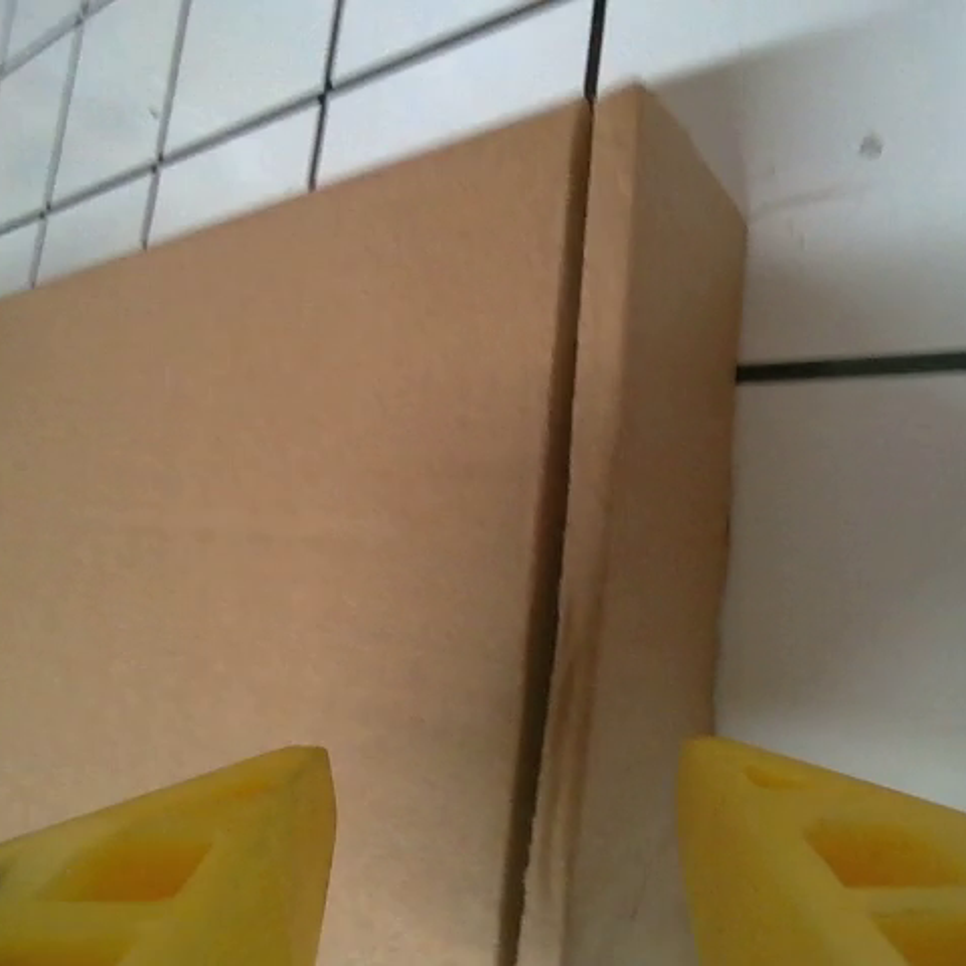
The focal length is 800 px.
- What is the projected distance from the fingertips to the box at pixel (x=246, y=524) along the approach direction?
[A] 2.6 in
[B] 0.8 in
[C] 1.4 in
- A
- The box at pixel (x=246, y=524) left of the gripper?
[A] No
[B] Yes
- B
